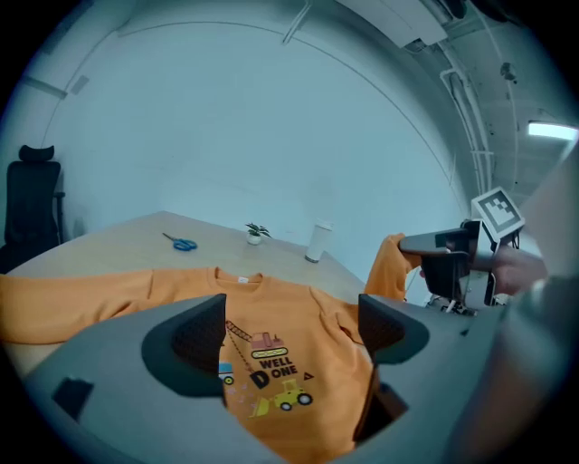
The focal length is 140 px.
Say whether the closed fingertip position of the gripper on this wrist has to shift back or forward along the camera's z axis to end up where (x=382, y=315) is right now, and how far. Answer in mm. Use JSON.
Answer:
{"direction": "back", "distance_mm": 37}

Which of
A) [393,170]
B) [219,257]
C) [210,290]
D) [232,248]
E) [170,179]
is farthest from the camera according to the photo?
[393,170]

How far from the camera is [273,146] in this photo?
2.141 ft

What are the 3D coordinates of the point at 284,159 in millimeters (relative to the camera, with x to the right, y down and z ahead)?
(-42, -385, 688)

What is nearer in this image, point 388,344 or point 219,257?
point 388,344

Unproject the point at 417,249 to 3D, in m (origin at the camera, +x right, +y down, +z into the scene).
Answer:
(0.183, 0.027, 0.158)

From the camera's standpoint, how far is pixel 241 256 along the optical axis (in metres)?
0.445

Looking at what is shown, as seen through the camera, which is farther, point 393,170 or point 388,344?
point 393,170

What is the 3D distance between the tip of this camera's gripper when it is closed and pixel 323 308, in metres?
0.200

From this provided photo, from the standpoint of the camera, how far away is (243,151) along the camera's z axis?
621 mm

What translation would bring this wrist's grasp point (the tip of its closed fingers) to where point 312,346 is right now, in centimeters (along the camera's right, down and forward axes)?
(2.6, 13.9, 7.7)

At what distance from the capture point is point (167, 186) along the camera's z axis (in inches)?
21.59

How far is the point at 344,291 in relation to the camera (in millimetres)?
427

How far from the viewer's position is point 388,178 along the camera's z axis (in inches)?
36.32

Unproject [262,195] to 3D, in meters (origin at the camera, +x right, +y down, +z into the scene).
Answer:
(-0.158, -0.192, 0.708)

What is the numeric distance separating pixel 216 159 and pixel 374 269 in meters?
0.779

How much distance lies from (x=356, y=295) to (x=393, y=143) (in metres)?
1.210

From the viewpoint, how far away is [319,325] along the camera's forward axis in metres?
0.233

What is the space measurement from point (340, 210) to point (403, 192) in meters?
0.725

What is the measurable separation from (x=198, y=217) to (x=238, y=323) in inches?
25.49

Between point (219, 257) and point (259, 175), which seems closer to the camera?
point (219, 257)

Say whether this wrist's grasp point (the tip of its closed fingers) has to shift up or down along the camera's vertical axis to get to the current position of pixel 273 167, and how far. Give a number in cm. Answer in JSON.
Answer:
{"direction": "up", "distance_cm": 39.4}

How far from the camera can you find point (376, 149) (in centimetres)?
82.6

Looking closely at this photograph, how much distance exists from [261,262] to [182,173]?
2.029 ft

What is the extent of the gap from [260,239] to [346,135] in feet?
2.730

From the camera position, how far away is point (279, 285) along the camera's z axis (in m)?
0.320

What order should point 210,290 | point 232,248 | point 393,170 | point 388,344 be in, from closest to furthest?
1. point 388,344
2. point 210,290
3. point 232,248
4. point 393,170
